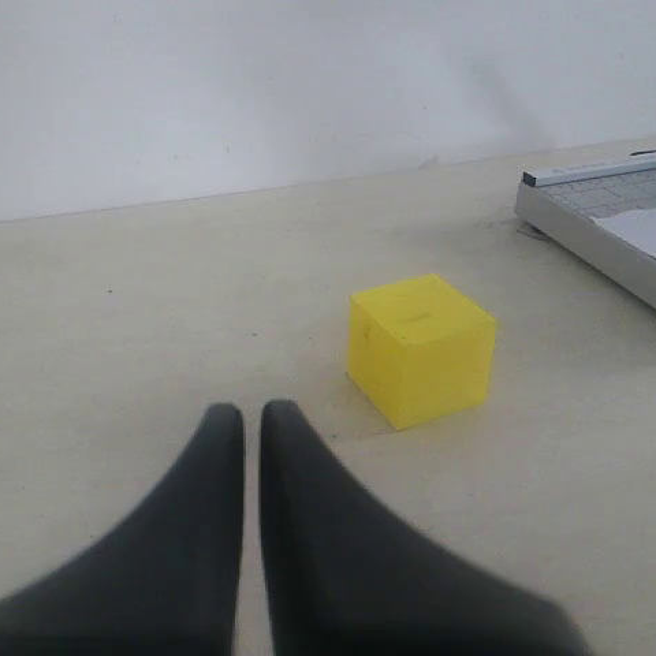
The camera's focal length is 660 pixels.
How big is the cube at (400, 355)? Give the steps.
Physical size ≈ 9.2 cm
Opposite edges: (348, 369), (495, 330)
Size in the image = √((495 - 348)² + (369 - 330)²) = 152 px
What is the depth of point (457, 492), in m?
0.345
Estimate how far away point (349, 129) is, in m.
0.678
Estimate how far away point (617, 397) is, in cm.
40.4
